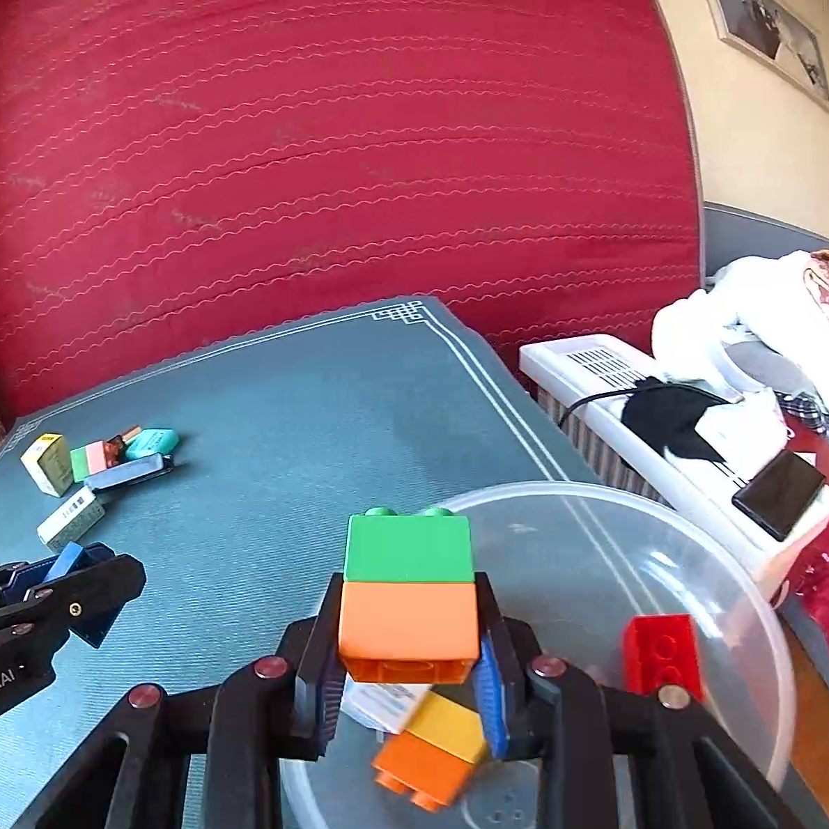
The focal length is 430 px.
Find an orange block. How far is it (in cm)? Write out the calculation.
Location: (398, 630)
Endpoints: (338, 632), (477, 633)
Size in the image = sqrt((477 - 338)^2 + (633 - 632)^2) = 139 px
Actual size ≈ 3.1 cm
Distance from the camera = focal length * actual size / size in the image = 430 * 3.1 / 139 = 9.6 cm
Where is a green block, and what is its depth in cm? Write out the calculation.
Location: (386, 548)
Endpoints: (347, 545), (470, 545)
Size in the image = 470 - 347 = 123 px
Actual size ≈ 3.0 cm
Distance from the camera = focal length * actual size / size in the image = 430 * 3.0 / 123 = 10.5 cm
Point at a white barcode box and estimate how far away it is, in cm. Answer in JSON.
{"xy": [72, 520], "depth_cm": 28.0}
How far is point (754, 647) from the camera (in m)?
0.14
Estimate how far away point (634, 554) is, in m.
0.21
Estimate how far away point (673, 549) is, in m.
0.19
